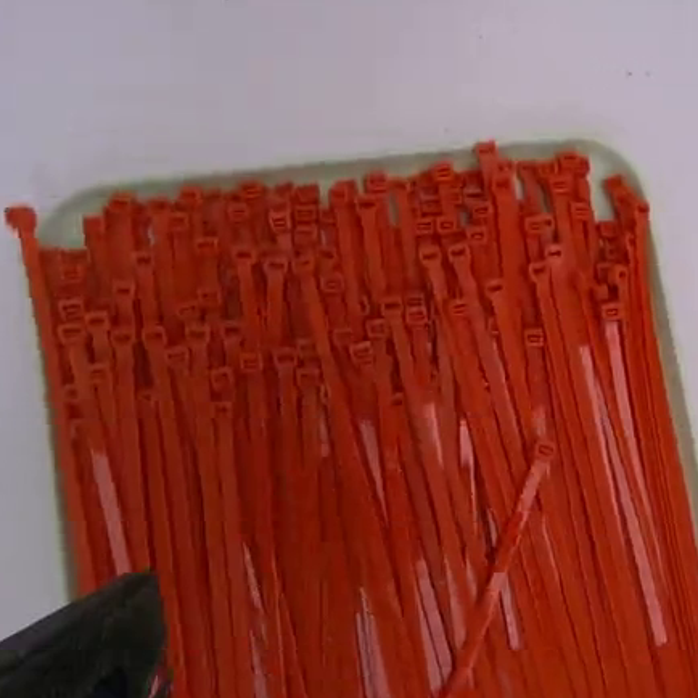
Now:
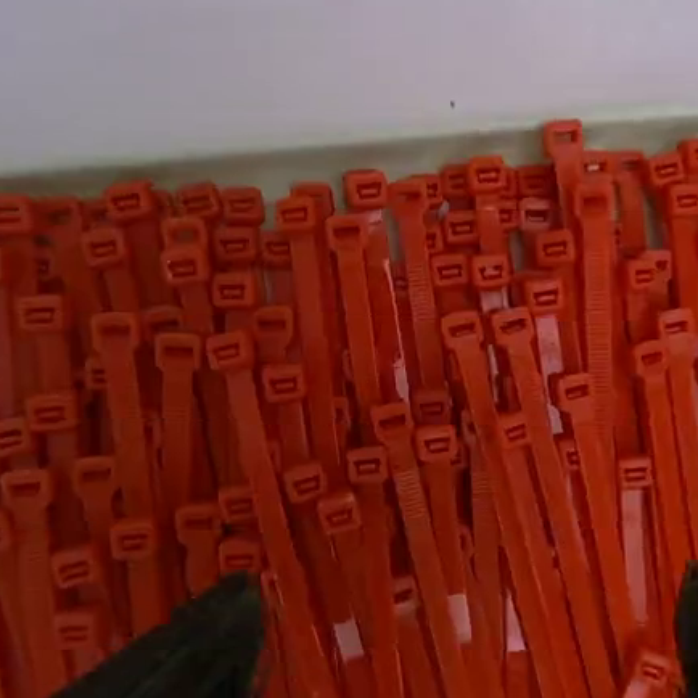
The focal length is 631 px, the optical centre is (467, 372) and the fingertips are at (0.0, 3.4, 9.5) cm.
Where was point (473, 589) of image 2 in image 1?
[438, 401]
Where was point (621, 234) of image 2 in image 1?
[525, 206]
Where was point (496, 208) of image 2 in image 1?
[449, 191]
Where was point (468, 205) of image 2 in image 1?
[434, 191]
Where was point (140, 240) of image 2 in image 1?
[256, 209]
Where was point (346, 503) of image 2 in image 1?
[365, 346]
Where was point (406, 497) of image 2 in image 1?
[399, 346]
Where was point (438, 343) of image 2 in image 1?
[417, 264]
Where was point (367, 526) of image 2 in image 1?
[377, 360]
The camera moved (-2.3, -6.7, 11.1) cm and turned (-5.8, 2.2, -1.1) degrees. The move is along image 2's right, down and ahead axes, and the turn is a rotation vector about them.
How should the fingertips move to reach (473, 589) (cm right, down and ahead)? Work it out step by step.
Match in image 1: (438, 401)
Lens distortion: small
Without the rotation = (438, 401) rotated by (5.8, -2.2, 1.1) degrees = (414, 336)
Disparity in y = 336 − 589 = -253 px
Pixels from centre = 336 − 372 = -36 px
Depth = (focal length × move down − pixels from centre × move ahead) ÷ disparity = (631 × (-6.7) − (-36) × 11.1) ÷ (-253) = (-4227.7 − (-399.6)) ÷ (-253) = -3828.1 ÷ (-253) = 15.1 cm
Right of the camera = (x − centre x) × depth ÷ focal length = (473 − 467) × 15.1 ÷ 631 = 0.1 cm
Down from the camera = (y − centre y) × depth ÷ focal length = (589 − 372) × 15.1 ÷ 631 = 5.2 cm
Offset = (right, down, depth) − fingertips = (0.1, 5.2, 15.1) − (0.0, 3.4, 9.5) = (0.1, 1.8, 5.6) cm
Would closing now pinch that exact spot? no
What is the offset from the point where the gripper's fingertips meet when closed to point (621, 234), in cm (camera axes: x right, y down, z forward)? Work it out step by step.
Match in image 1: (525, 206)
Lens distortion: small
Without the rotation = (525, 206) rotated by (5.8, -2.2, 1.1) degrees = (506, 137)
Disparity in x = 506 − 621 = -115 px
Pixels from centre = 506 − 467 = 39 px
Depth = (focal length × move right − pixels from centre × move ahead) ÷ disparity = (631 × (-2.3) − 39 × 11.1) ÷ (-115) = (-1451.3 − 432.9) ÷ (-115) = -1884.2 ÷ (-115) = 16.4 cm
Right of the camera = (x − centre x) × depth ÷ focal length = (621 − 467) × 16.4 ÷ 631 = 4.0 cm
Down from the camera = (y − centre y) × depth ÷ focal length = (234 − 372) × 16.4 ÷ 631 = -3.6 cm
Offset = (right, down, depth) − fingertips = (4.0, -3.6, 16.4) − (0.0, 3.4, 9.5) = (4.0, -7.0, 6.9) cm
Would closing now pinch that exact spot? no
